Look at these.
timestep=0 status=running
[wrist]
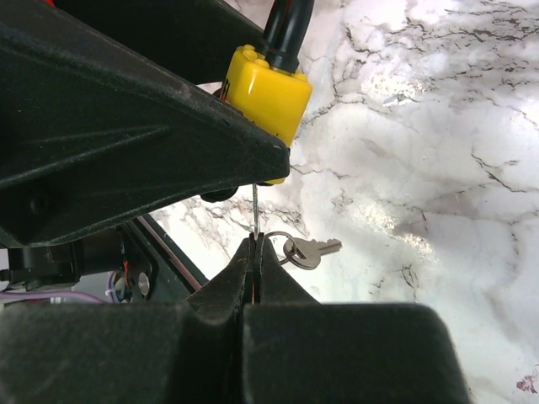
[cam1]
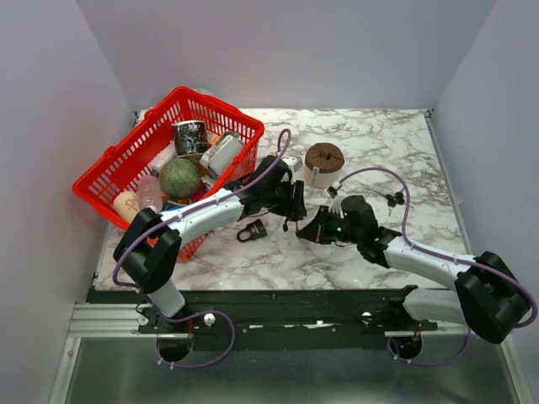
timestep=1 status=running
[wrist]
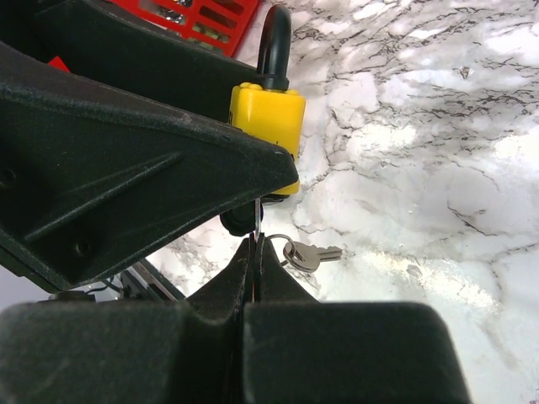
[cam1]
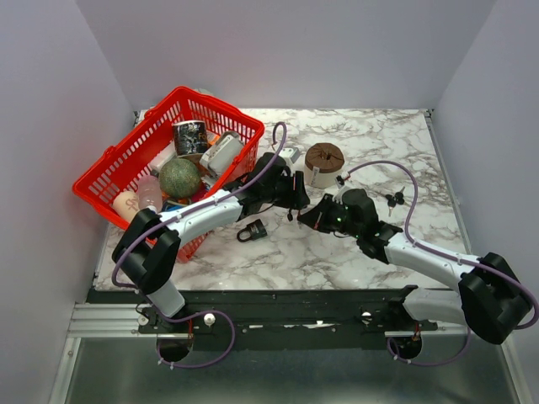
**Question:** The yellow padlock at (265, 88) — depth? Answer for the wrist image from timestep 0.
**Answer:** 0.095 meters.

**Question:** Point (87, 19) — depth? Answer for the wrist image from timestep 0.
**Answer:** 0.115 meters.

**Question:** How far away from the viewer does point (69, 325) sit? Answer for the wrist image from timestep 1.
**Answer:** 0.033 meters.

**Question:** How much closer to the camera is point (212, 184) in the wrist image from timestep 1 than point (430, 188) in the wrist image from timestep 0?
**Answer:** 0.076 meters.

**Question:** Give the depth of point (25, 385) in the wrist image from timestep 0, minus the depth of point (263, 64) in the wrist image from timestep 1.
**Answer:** -0.079 meters.

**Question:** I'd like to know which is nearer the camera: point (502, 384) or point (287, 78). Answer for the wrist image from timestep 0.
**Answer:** Point (287, 78).

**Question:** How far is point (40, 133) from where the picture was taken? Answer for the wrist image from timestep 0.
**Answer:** 0.079 meters.

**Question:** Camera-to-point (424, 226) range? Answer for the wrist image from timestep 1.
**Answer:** 0.206 meters.

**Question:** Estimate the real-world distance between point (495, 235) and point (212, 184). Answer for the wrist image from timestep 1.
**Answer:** 0.161 meters.

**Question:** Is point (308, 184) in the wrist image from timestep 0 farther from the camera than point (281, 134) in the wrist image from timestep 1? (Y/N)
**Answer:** Y.

